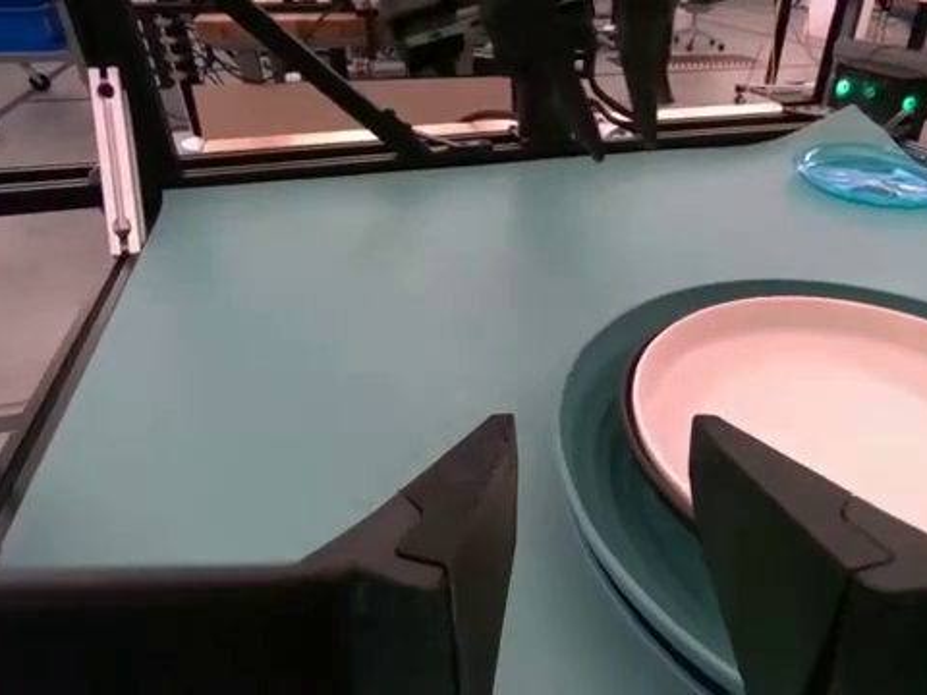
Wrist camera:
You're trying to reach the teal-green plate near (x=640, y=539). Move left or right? I'd say right.
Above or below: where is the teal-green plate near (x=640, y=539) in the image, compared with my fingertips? In the image, the teal-green plate near (x=640, y=539) is below the fingertips.
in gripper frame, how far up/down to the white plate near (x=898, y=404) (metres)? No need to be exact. Shift 0.08 m down.
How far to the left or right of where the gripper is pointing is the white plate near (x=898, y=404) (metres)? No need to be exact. Estimate: 0.16 m right.
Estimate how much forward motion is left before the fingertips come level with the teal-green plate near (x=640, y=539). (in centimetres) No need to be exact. The teal-green plate near (x=640, y=539) is 8 cm ahead.
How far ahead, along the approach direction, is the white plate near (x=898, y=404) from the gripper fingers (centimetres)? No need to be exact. Something like 18 cm.
